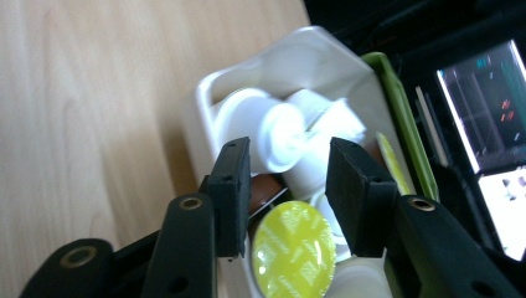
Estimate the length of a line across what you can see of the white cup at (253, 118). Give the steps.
True size ≈ 5.2 cm
Edge pixels: (230, 95), (296, 162)
Apparent size = √((296 − 230)² + (162 − 95)²) = 94 px
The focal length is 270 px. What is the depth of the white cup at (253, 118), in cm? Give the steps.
Depth = focal length × true size ÷ apparent size = 270 × 5.2 ÷ 94 = 14.9 cm
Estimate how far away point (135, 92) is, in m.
0.174
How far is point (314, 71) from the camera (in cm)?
17.8
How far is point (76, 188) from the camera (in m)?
0.131
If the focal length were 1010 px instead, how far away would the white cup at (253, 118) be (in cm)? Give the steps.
Depth = focal length × true size ÷ apparent size = 1010 × 5.2 ÷ 94 = 55.9 cm
